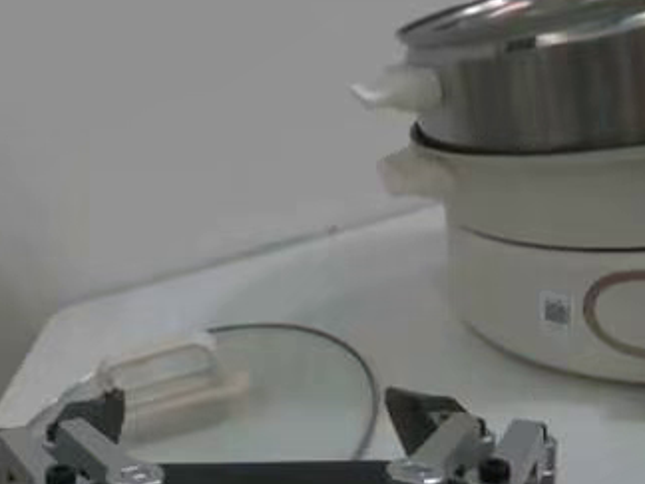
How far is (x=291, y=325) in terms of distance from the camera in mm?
571

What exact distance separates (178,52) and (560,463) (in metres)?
0.542

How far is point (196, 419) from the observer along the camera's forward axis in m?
0.459

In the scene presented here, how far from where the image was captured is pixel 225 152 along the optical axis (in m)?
0.738

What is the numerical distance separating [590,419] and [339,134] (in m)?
0.443

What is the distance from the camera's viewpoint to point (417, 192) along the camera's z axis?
1.472 ft

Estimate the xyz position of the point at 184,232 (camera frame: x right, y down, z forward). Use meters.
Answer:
(-0.164, -0.012, 0.759)

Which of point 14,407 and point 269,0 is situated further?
point 269,0

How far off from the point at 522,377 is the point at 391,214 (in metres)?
0.372

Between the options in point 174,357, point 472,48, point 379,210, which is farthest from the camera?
point 379,210

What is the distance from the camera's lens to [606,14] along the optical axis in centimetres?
32.1

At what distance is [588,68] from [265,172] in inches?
18.08

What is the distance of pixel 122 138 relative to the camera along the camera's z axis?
71.6 cm

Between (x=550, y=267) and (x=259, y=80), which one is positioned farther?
(x=259, y=80)

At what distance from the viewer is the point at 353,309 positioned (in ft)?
1.909

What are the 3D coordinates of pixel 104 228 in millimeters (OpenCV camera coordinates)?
(-257, -17, 744)

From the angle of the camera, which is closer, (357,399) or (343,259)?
(357,399)

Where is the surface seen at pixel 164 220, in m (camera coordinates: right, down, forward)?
(-0.187, -0.026, 0.751)

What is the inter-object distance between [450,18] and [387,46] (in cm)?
21.2

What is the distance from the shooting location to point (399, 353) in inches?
19.51

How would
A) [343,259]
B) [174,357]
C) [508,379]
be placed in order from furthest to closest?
[343,259]
[174,357]
[508,379]

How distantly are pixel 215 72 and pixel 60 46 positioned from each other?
6.74 inches

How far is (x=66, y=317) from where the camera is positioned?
0.721 metres
